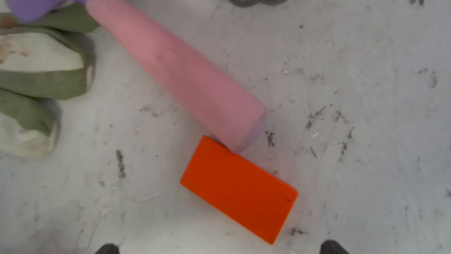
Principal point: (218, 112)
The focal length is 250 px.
- Identify the trowel handle and give its position relative to the camera as x, y, z in cm, using the axes x right, y down, z forward.
= (-1.6, -1.8, 11.4)
